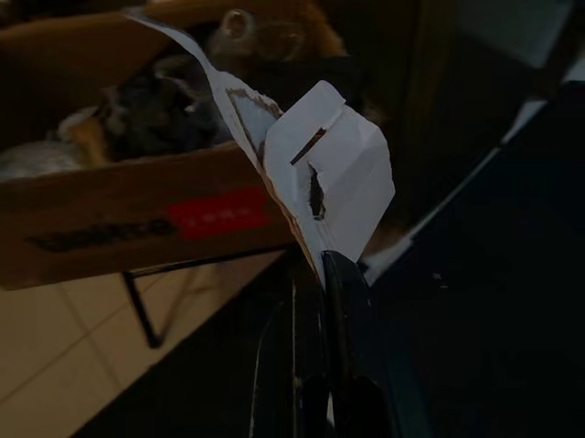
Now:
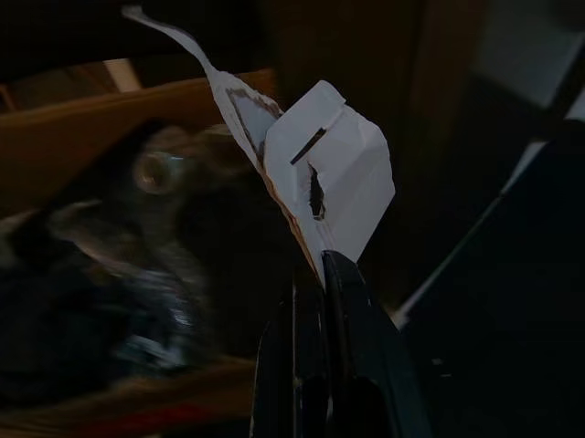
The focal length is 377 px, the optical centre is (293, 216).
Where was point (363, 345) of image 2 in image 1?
on the gripper
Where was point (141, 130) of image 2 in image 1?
[205, 30]
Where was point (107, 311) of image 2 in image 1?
[198, 122]
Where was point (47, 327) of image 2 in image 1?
[165, 113]
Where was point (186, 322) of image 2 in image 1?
hidden
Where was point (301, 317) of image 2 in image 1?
on the gripper
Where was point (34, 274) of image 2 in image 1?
[150, 90]
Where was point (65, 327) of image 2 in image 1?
[175, 117]
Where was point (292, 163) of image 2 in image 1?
on the gripper
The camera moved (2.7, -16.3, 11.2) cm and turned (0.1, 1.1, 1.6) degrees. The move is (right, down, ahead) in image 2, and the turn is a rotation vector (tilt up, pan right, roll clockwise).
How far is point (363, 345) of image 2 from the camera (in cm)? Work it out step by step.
Same point in image 1: it moves with the camera, so can't triangulate
Depth ≈ 7.1 cm
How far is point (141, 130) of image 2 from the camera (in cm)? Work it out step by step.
Same point in image 1: (205, 30)
Lens distortion: small
Corrected for the turn = (205, 30) rotated by (-0.1, -1.1, -1.6) degrees = (192, 33)
Shift in y = 33 − 130 = -97 px
Pixels from centre = 33 − 216 = -183 px
Depth = (focal length × move down − pixels from centre × move ahead) ÷ shift = (377 × (-16.3) − (-183) × 11.2) ÷ (-97) = (-6145.1 − (-2049.6)) ÷ (-97) = -4095.5 ÷ (-97) = 42.2 cm
